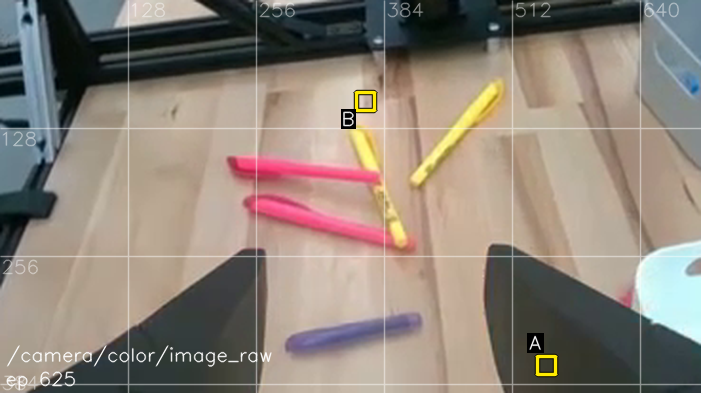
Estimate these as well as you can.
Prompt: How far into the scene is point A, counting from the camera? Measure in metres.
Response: 0.085

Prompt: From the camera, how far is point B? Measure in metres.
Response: 0.557

